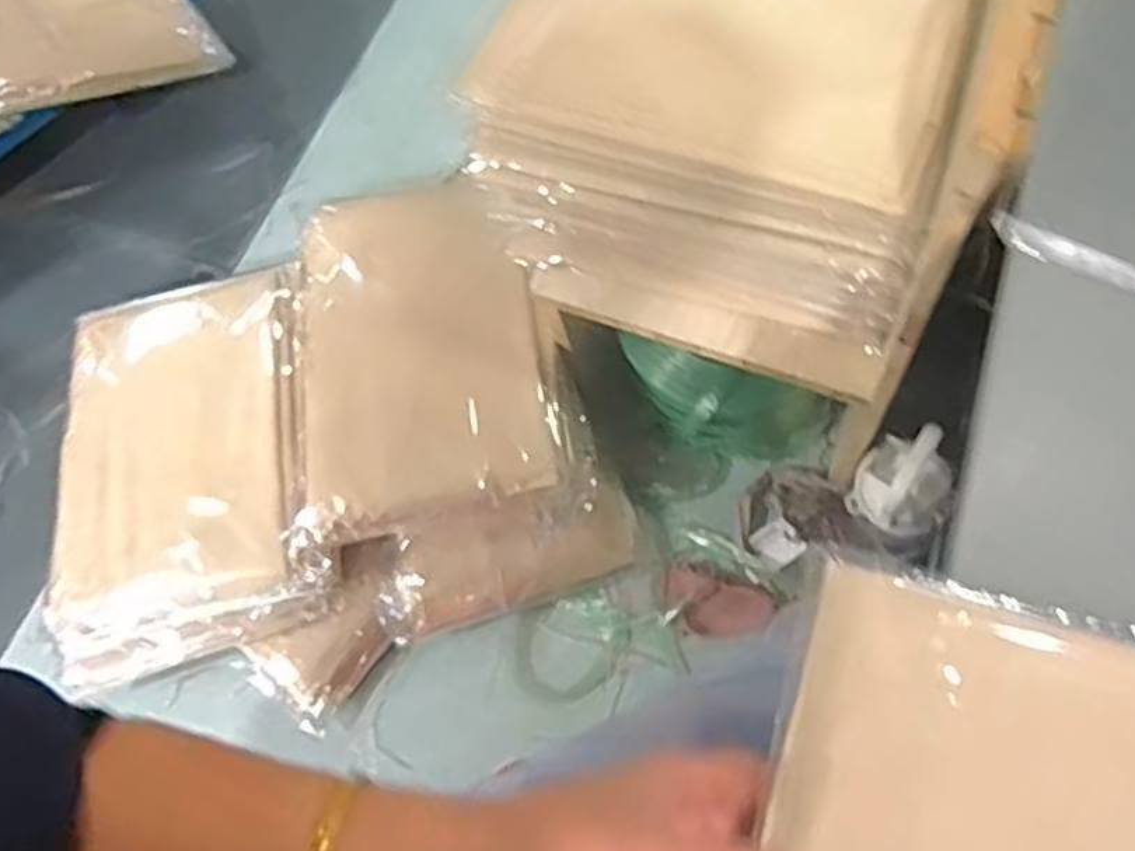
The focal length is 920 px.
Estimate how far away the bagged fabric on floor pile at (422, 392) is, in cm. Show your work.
Endpoints: (417, 186), (417, 519)
Real size ≈ 36.7 cm
Apparent size = 519 - 186 = 333 px
Distance from the camera = focal length · real size / apparent size = 920 · 36.7 / 333 = 101.4 cm
